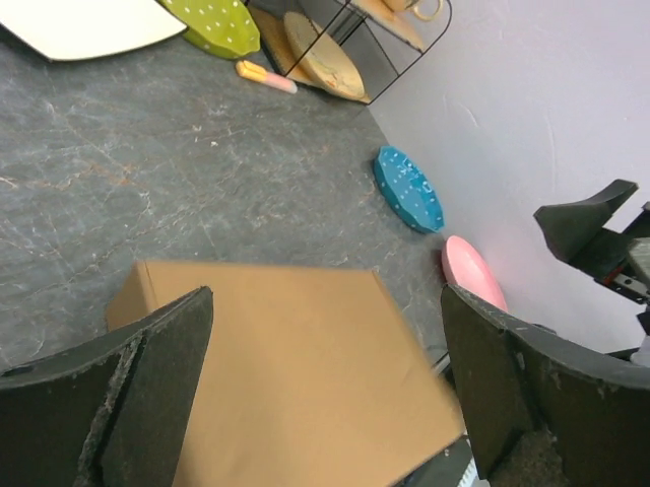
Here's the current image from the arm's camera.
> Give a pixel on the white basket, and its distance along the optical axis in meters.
No white basket in view, so I can't say.
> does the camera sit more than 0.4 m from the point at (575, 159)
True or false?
True
